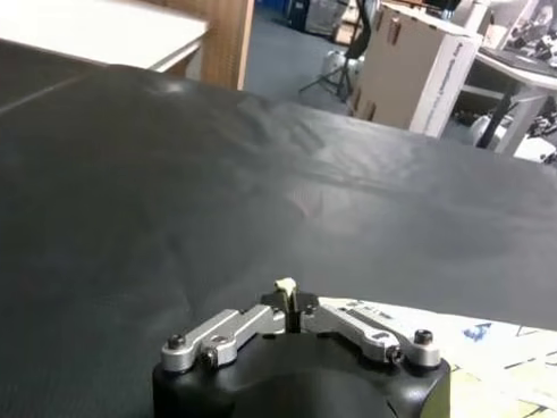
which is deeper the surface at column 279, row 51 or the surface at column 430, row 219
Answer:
The surface at column 279, row 51.
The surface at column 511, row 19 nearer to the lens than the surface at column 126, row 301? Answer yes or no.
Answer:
No.
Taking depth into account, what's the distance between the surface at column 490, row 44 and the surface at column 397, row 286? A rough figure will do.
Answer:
Approx. 69 in.
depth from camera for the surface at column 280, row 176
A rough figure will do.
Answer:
Approx. 15 in.
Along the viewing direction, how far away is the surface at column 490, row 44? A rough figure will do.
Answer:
Approx. 64 in.
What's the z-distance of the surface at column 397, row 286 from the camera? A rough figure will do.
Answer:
Approx. 11 in.
